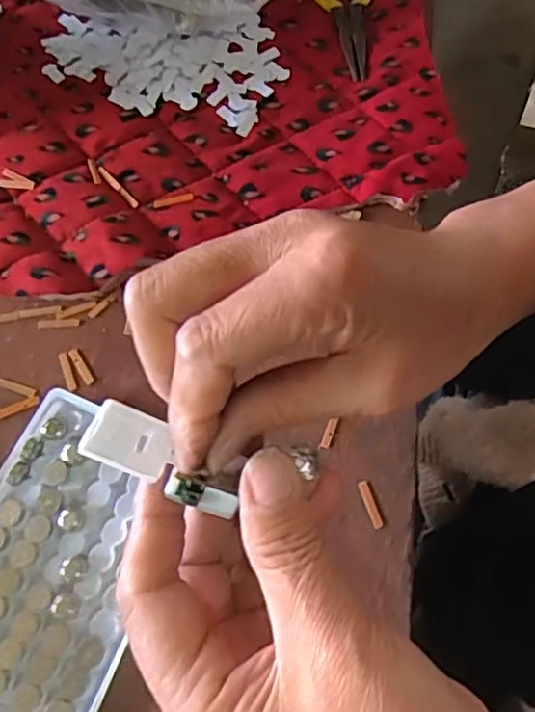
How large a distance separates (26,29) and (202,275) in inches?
12.18

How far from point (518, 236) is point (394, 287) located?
0.076 m

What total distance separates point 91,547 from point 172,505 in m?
0.109

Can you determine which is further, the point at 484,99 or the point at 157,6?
the point at 484,99

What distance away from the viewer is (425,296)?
0.683ft

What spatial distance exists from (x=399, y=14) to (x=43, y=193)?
0.247 m

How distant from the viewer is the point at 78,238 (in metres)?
0.350

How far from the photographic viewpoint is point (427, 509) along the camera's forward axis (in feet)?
1.502

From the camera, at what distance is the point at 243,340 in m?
0.183

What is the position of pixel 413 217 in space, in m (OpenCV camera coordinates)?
(0.085, -0.081, 0.342)

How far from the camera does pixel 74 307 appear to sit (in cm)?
35.2

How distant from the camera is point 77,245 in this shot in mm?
349

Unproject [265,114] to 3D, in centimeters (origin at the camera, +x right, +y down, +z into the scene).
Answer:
(0.0, -14.9, 36.8)

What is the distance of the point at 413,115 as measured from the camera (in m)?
0.353

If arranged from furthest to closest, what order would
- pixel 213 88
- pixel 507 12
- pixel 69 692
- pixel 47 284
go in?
pixel 507 12 > pixel 213 88 > pixel 47 284 > pixel 69 692

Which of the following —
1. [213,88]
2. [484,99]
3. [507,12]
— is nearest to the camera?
[213,88]

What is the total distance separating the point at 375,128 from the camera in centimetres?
35.2

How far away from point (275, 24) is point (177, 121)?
0.316ft

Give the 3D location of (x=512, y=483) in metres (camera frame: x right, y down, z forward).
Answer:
(0.139, 0.071, 0.341)

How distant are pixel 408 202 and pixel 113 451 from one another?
215 millimetres

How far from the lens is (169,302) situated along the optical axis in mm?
194

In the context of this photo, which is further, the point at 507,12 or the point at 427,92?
the point at 507,12

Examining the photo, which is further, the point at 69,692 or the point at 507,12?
the point at 507,12
